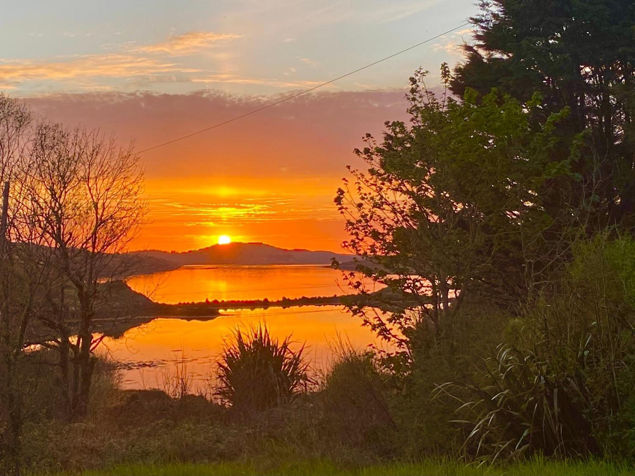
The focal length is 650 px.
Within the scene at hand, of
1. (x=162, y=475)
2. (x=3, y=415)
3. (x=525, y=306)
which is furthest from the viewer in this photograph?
(x=525, y=306)

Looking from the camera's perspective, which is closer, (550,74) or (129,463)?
(129,463)

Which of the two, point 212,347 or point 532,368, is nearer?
point 532,368

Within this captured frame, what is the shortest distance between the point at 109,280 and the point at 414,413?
10.7 metres

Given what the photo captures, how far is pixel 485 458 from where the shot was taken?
7.30m

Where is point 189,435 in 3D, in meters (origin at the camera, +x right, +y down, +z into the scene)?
(-2.24, 3.44, 11.31)

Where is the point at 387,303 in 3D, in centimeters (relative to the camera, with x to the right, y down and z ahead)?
(125, 116, 1153)

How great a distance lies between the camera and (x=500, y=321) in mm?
11633

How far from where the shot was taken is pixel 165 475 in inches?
287

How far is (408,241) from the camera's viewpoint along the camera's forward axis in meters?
11.7

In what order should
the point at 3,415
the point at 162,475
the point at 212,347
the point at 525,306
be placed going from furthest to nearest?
the point at 212,347, the point at 525,306, the point at 3,415, the point at 162,475

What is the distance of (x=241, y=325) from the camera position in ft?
60.6

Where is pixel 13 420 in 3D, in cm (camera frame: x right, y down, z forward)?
(-405, 243, 866)

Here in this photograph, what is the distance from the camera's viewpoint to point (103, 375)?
2105cm

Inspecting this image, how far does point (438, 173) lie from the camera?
11.7 m

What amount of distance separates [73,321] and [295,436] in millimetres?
8329

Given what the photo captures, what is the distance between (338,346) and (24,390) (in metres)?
7.93

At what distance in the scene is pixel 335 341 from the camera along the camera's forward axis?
15.9m

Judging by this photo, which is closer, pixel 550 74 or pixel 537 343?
pixel 537 343

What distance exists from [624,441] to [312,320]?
100 ft

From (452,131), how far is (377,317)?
3608mm

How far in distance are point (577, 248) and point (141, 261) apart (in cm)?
1151

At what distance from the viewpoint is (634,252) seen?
9086 millimetres
